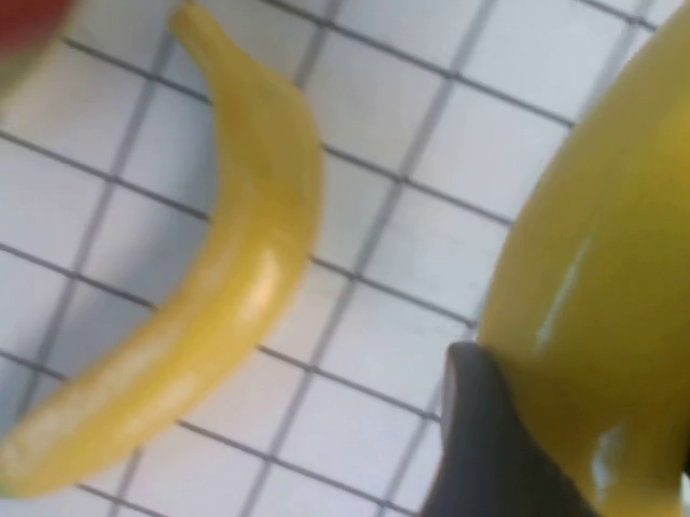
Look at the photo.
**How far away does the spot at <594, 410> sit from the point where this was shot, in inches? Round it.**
4 in

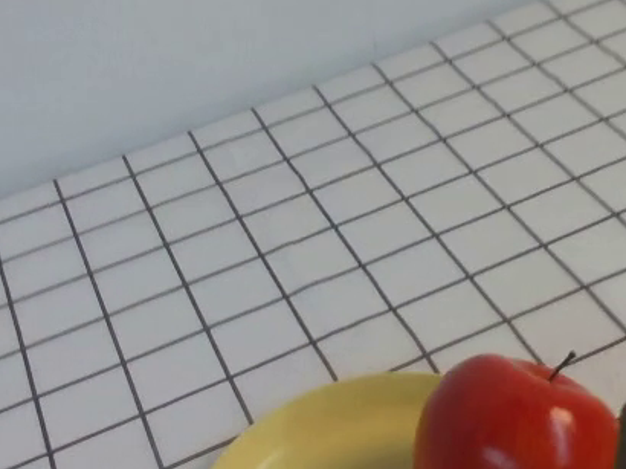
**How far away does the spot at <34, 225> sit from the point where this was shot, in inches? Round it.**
24 in

